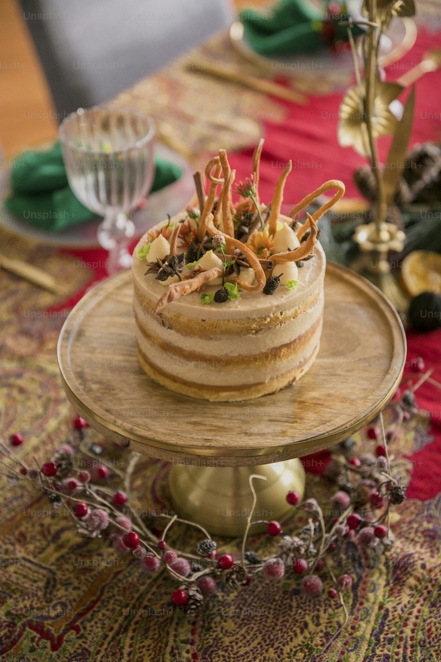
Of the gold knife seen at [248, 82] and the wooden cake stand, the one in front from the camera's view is the wooden cake stand.
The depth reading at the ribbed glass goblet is 106.0 cm.
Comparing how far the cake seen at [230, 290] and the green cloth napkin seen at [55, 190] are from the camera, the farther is the green cloth napkin.
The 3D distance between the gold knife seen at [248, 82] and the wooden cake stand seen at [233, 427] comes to 66.0 cm.
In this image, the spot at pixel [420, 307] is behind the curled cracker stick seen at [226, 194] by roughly 21.2 cm.
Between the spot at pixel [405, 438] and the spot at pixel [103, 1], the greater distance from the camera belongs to the spot at pixel [103, 1].
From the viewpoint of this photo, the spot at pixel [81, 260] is 115.0 cm away.
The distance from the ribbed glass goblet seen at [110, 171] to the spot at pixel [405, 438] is 39.9 cm.
